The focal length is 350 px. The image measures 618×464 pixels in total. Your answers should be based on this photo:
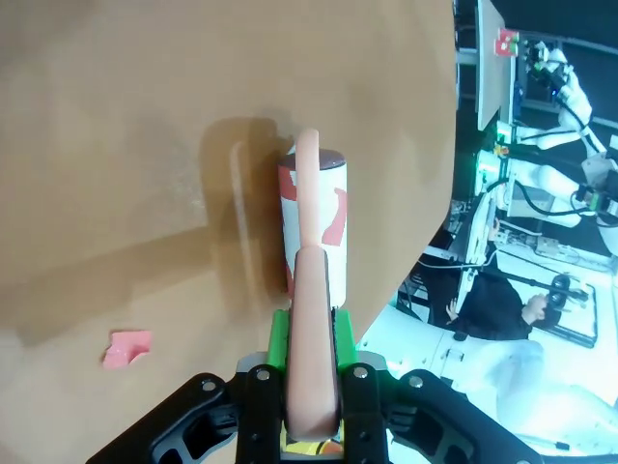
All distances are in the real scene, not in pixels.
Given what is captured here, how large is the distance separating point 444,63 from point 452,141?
0.16 meters

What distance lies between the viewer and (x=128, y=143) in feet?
0.43

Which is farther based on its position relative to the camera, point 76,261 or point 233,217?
point 233,217

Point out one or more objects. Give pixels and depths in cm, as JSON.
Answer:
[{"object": "table", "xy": [117, 145], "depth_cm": 12.7}, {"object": "roller", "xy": [311, 227], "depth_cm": 16.9}]

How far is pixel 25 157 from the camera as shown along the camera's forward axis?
0.10 m

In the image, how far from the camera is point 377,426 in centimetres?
8.7

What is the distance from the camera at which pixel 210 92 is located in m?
0.16

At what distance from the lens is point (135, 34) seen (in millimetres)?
117

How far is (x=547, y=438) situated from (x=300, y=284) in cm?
59.5

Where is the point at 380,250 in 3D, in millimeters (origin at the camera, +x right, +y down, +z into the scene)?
(83, 15, 395)

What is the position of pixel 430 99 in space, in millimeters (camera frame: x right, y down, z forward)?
(171, -194, 446)

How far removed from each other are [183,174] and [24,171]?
77mm

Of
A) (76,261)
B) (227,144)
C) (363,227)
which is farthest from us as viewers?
(363,227)

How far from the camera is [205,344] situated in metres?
0.20

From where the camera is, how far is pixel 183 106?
149mm

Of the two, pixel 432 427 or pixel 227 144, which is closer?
pixel 432 427

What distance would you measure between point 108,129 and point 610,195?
0.61 metres

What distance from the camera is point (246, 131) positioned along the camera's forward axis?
18.6cm
